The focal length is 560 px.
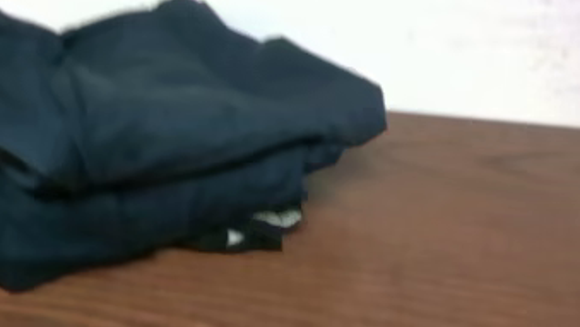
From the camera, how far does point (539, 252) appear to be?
1.318 ft

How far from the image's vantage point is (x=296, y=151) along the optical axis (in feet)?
1.177

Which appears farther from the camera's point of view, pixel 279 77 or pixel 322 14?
pixel 322 14

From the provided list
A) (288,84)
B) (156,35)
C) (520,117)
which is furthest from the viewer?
(520,117)

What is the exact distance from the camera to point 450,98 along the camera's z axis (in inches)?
23.56

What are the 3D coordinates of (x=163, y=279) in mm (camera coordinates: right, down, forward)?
(-81, 75, 356)

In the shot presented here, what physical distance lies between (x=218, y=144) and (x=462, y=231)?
20.5cm

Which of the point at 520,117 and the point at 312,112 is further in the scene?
the point at 520,117

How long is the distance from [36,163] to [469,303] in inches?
10.63

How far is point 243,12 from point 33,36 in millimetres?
213

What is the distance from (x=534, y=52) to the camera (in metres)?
0.565

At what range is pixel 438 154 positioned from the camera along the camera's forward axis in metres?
0.529

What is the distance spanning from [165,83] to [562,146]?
40.3cm

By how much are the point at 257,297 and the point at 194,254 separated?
6.0 centimetres

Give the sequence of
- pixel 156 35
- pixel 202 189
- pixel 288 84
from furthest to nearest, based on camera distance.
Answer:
pixel 156 35 → pixel 288 84 → pixel 202 189

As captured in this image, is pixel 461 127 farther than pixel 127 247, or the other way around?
pixel 461 127

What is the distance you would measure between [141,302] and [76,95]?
0.425ft

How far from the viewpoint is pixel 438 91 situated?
597mm

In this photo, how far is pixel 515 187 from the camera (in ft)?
1.588

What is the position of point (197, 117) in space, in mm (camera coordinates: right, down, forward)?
(-56, -28, 343)

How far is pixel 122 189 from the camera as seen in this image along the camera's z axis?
1.093ft

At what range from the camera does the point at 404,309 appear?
1.127ft

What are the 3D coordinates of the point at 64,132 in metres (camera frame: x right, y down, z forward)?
(-0.127, -0.017, 0.319)
